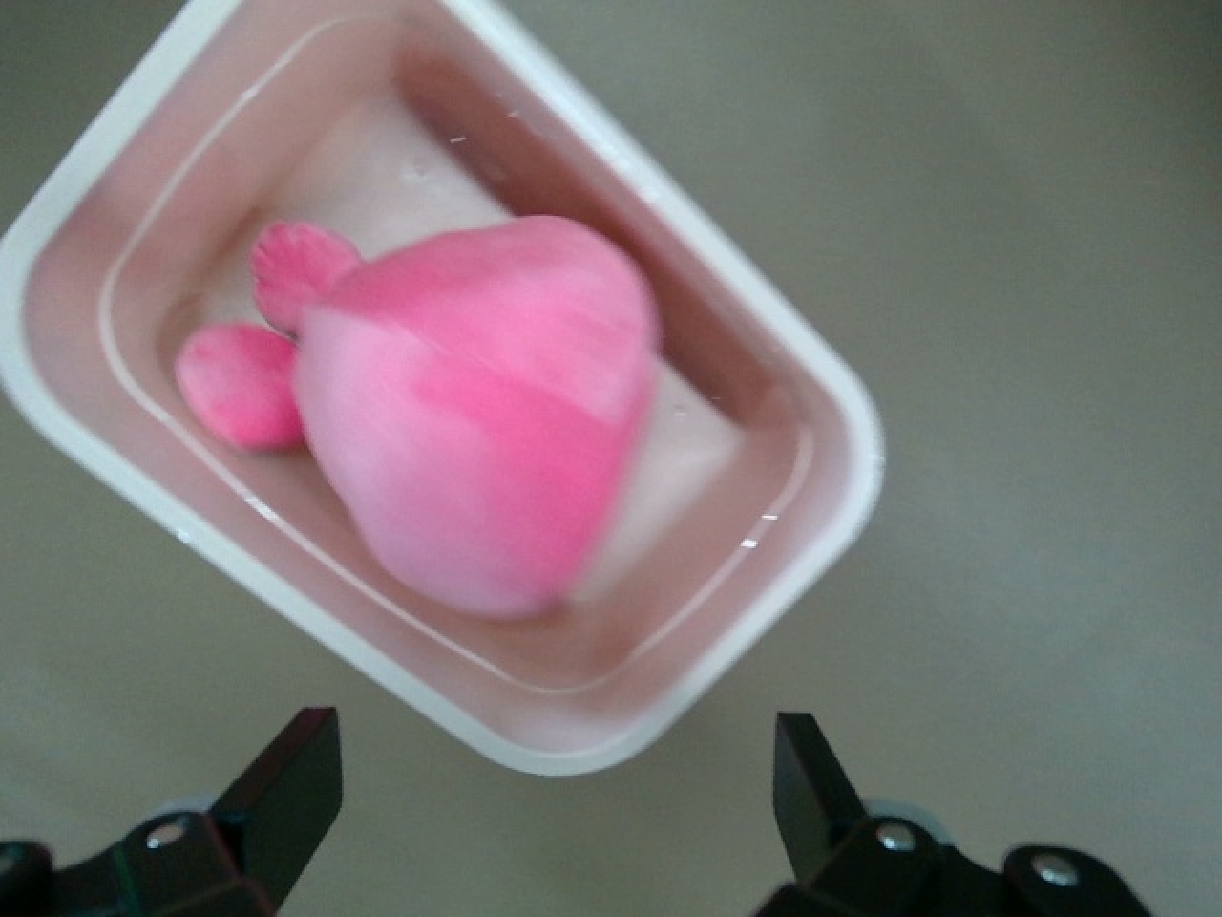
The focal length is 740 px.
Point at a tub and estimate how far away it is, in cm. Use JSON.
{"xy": [810, 507], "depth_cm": 34.9}
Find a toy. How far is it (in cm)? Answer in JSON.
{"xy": [478, 421], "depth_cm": 26.1}
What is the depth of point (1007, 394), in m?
0.482
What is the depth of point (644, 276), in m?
0.416
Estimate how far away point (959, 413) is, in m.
0.481
